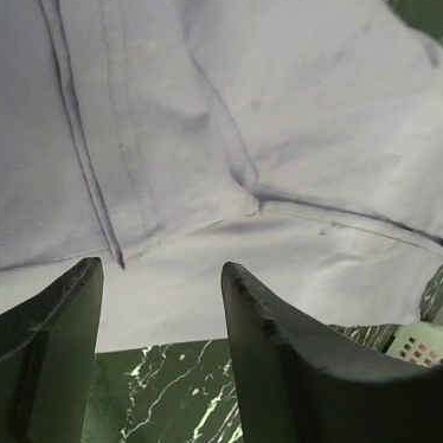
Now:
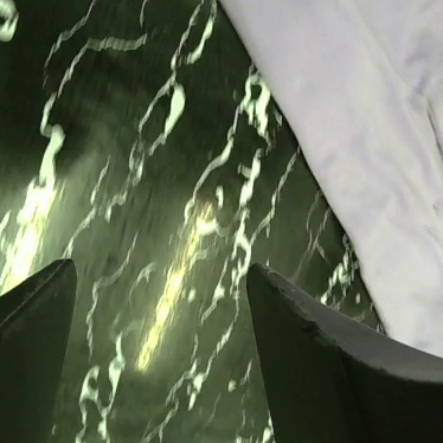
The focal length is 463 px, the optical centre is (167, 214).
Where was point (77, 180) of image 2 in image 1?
out of view
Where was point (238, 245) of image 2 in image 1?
out of view
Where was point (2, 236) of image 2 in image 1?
out of view
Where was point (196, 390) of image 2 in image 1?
out of view
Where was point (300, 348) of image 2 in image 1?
on the gripper
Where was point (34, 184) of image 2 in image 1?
out of view
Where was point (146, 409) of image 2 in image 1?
out of view
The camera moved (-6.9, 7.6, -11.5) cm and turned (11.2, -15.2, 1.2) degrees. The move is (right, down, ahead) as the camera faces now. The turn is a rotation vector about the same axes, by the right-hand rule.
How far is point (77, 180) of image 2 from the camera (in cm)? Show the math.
Same point in image 1: out of view, so can't triangulate
Depth ≈ 25.5 cm
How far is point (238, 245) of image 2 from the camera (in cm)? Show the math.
Same point in image 1: out of view, so can't triangulate
Depth ≈ 31.1 cm
